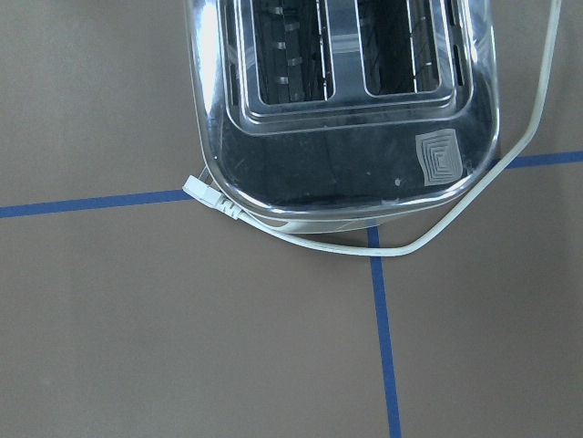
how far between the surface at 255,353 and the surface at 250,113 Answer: 9.5 inches
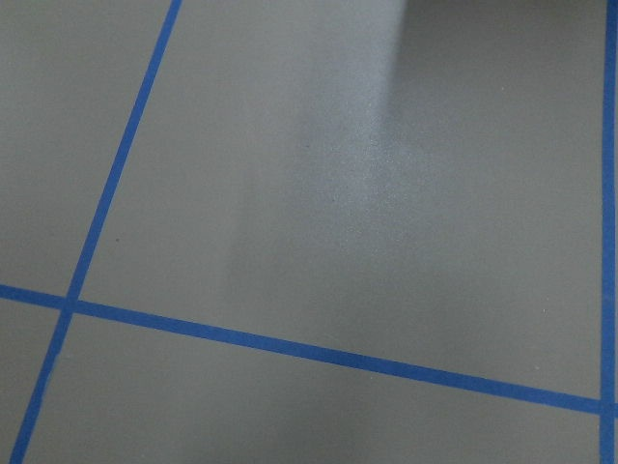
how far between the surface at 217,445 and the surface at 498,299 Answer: 9.1 inches
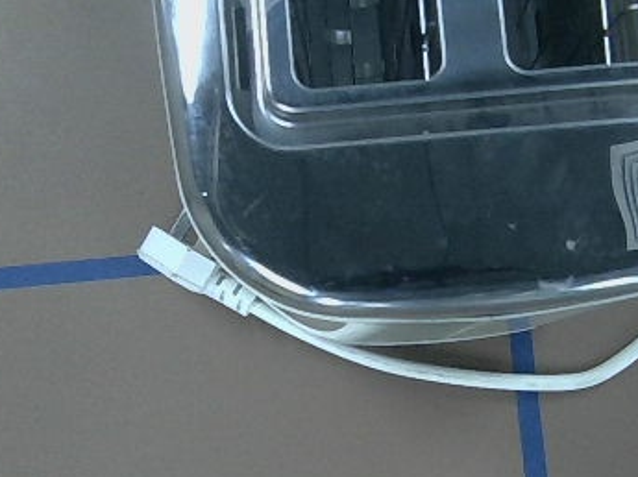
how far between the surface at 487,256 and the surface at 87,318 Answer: 9.5 inches
